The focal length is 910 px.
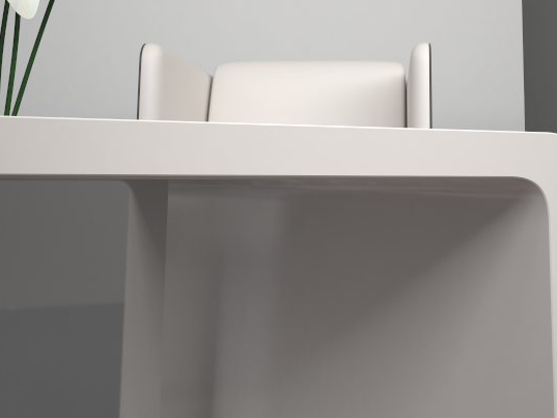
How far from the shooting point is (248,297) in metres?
0.62

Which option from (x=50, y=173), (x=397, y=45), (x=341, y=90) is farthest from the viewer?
(x=397, y=45)

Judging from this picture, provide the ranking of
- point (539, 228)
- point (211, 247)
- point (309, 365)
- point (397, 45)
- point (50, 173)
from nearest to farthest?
point (50, 173) < point (539, 228) < point (309, 365) < point (211, 247) < point (397, 45)

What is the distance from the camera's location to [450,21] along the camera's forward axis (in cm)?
471

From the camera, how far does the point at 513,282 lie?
333 millimetres

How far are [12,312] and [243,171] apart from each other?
386 millimetres

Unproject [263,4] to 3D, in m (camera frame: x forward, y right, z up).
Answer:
(4.40, -0.08, 0.99)

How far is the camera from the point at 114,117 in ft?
13.8

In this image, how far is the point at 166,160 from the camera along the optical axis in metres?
0.27

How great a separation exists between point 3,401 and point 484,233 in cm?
38

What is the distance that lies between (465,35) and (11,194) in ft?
14.3

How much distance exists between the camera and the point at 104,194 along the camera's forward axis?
0.64 meters

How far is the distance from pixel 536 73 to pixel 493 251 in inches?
283

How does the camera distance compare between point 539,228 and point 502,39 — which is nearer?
point 539,228

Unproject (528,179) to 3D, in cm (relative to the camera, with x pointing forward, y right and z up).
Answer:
(31, 9, 1)

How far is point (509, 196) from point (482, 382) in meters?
0.07

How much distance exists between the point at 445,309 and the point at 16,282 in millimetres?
334

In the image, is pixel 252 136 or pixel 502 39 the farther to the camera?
pixel 502 39

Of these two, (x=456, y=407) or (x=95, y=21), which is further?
(x=95, y=21)

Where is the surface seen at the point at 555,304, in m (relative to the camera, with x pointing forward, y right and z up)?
(0.31, 0.09, -0.03)

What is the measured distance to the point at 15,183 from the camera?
62 cm

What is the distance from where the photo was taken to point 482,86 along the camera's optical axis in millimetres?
4775

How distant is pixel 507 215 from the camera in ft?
1.10
